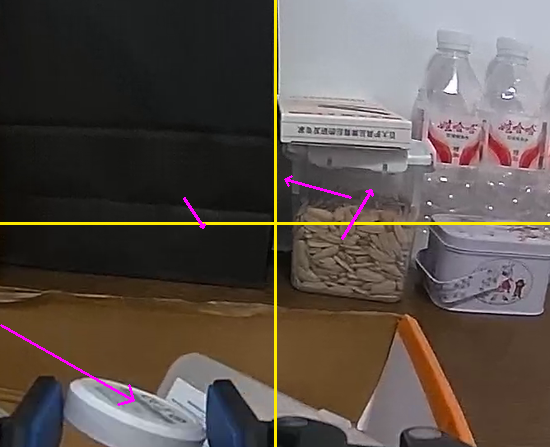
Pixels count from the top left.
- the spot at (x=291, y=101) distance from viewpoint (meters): 0.518
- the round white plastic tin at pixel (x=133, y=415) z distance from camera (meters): 0.124
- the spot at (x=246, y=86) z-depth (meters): 0.472
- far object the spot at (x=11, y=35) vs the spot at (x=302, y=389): spot at (x=11, y=35)
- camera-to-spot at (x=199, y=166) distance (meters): 0.491
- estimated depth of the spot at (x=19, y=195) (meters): 0.506
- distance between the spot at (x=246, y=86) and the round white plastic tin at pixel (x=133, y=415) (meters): 0.378
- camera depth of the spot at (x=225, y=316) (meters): 0.291
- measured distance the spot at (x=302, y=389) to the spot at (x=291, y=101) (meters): 0.286
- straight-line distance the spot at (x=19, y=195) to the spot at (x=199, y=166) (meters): 0.165
